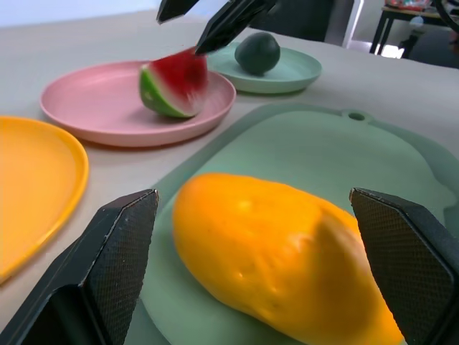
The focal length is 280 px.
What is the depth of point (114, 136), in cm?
23.1
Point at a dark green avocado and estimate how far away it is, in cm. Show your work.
Pixel: (257, 54)
Edges: (240, 65), (276, 41)
Apparent span = √((276 - 240)² + (65 - 41)²) = 43 px
Physical span ≈ 5.6 cm
Depth = focal length × physical span / apparent span = 280 × 5.6 / 43 = 36.5 cm
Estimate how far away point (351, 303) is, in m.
0.091
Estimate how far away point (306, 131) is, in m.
0.287
